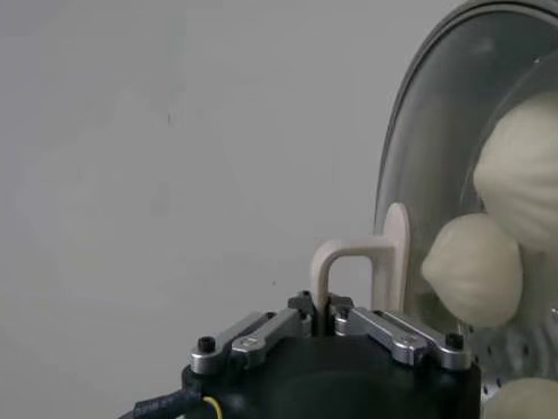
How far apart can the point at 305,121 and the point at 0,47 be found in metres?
0.405

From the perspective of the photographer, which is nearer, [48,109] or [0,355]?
[48,109]

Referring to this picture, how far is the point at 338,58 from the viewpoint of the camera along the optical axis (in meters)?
0.495

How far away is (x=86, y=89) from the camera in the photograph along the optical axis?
19.90 inches

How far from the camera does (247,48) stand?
19.56 inches

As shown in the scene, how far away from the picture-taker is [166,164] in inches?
20.33

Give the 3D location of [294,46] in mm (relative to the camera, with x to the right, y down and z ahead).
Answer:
(21, -214, 495)

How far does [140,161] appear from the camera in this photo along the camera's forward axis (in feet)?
1.693

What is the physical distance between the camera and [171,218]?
1.725ft

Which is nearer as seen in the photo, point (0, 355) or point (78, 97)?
point (78, 97)

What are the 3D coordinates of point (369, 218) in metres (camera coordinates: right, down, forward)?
(0.127, 0.012, 0.517)

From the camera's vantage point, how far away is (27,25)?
496mm

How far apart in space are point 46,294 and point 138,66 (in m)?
0.343

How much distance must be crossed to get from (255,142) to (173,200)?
138 mm

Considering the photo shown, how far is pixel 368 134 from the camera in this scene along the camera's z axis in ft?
1.656

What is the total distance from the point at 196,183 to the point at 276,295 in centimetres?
19.3
